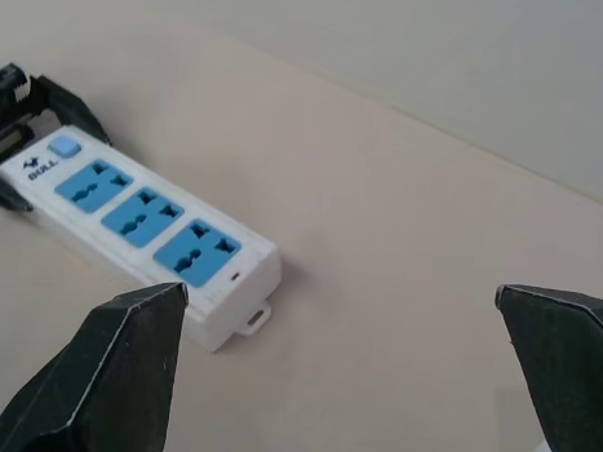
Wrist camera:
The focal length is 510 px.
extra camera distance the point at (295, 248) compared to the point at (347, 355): 4.7 centimeters
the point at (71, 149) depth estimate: 29.3 centimeters
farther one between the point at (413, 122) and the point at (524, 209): The point at (413, 122)
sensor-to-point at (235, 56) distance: 42.7 centimeters
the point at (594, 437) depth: 7.2 centimeters
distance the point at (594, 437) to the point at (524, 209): 26.4 centimeters
